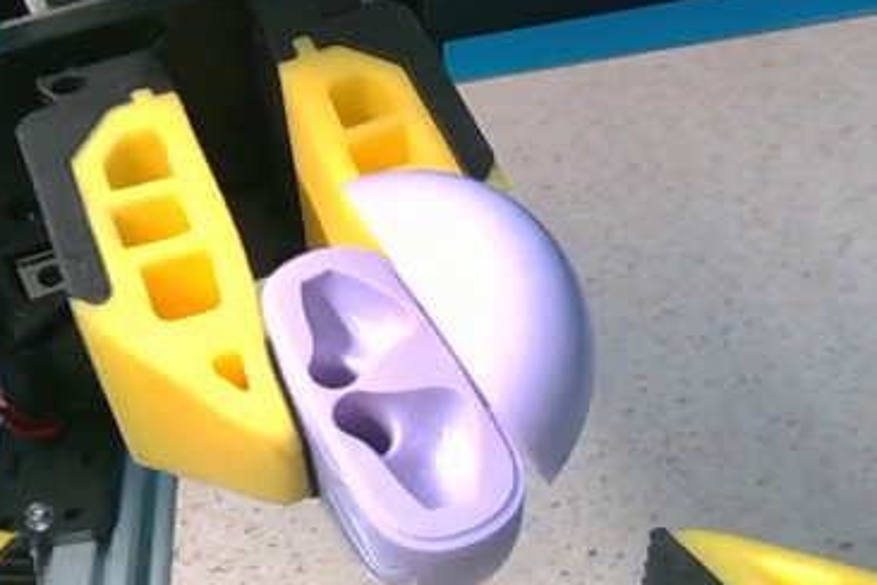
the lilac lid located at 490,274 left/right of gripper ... Right.
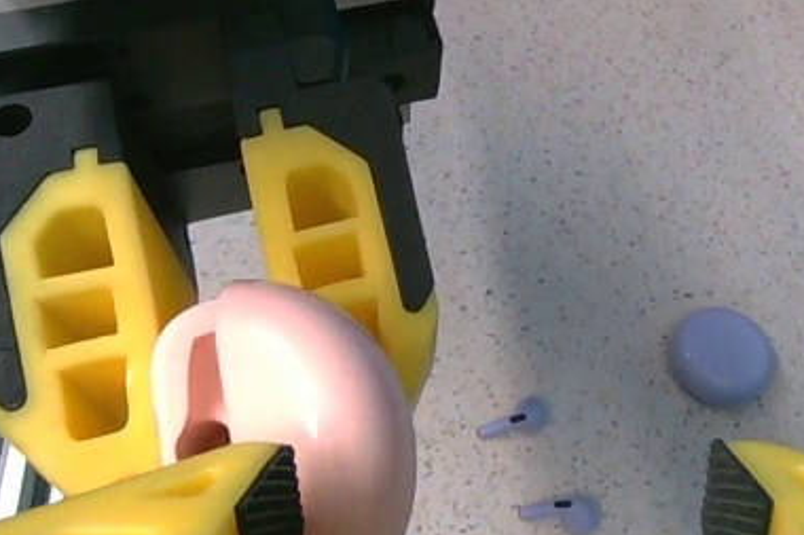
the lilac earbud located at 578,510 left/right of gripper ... Right.
